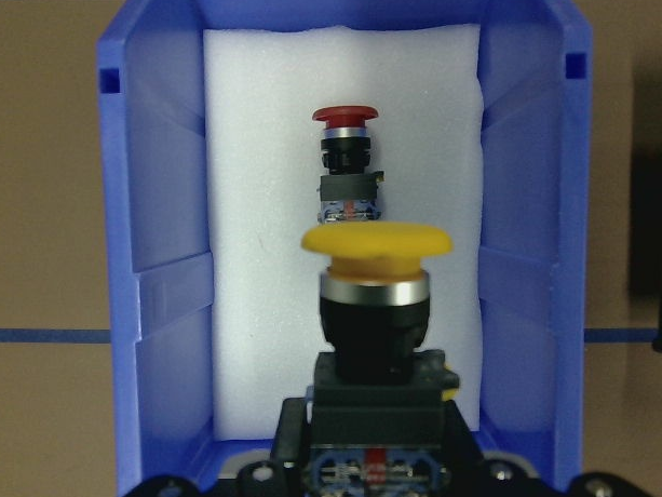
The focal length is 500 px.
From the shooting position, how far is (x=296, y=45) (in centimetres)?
31.3

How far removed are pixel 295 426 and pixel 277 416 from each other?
20.0 centimetres

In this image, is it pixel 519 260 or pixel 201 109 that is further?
pixel 201 109

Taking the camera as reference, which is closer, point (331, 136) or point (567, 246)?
point (567, 246)

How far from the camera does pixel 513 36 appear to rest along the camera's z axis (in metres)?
0.256

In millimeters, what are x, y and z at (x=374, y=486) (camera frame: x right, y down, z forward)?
(11, 59, 123)

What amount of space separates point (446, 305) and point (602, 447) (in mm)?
158

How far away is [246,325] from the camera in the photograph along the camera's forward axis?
1.070 feet

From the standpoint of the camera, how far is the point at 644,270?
1.115 feet

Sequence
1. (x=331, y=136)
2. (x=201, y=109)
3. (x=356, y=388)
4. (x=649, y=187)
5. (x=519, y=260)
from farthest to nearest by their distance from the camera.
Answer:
(x=649, y=187) > (x=201, y=109) > (x=331, y=136) > (x=519, y=260) > (x=356, y=388)

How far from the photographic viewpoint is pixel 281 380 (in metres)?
0.327

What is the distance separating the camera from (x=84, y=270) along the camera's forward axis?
1.150 ft

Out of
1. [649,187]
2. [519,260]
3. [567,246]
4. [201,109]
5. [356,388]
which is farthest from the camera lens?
[649,187]

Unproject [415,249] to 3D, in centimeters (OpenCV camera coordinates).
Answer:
(2.1, 0.0, 12.6)

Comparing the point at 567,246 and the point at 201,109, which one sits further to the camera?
the point at 201,109

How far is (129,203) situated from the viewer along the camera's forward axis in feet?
0.713

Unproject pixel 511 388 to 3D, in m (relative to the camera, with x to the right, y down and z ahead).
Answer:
(0.096, 0.074, 0.265)

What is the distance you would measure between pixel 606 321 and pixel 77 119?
389 mm

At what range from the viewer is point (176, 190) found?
0.889ft

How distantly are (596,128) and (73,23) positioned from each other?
360 millimetres

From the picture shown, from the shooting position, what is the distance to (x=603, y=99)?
0.333 metres

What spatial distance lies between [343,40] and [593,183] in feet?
0.628

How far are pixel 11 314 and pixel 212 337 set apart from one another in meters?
0.151
